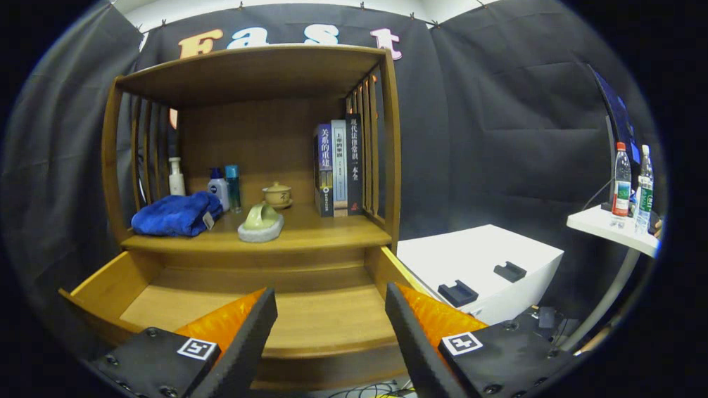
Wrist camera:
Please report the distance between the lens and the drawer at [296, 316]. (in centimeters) In camera coordinates, the drawer at [296, 316] has a depth of 33.1 centimeters.
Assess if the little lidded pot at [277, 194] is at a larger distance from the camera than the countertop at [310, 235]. yep
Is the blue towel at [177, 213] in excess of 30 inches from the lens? nope
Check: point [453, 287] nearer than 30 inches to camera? yep
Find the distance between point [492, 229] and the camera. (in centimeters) Point [492, 229] has a depth from the camera of 79.9 centimeters.
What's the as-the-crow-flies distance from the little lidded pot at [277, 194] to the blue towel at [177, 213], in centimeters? The direct distance between the little lidded pot at [277, 194] and the blue towel at [177, 213] works out to 29.0 centimeters.
